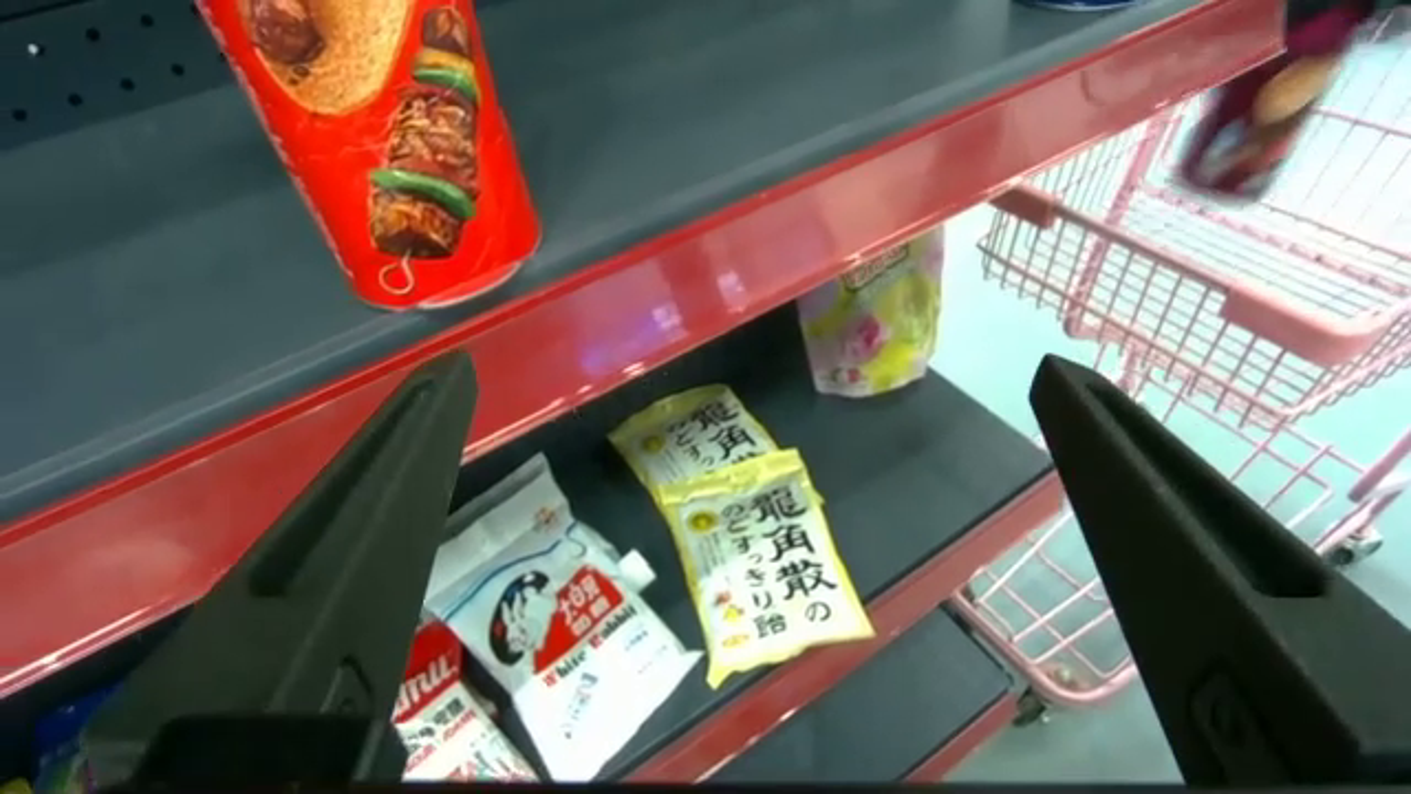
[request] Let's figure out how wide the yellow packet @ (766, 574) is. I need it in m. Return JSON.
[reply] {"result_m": 0.125}
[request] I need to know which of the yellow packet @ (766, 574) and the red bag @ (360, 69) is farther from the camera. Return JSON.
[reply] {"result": "yellow packet"}
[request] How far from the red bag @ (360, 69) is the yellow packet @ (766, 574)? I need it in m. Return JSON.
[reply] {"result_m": 0.489}
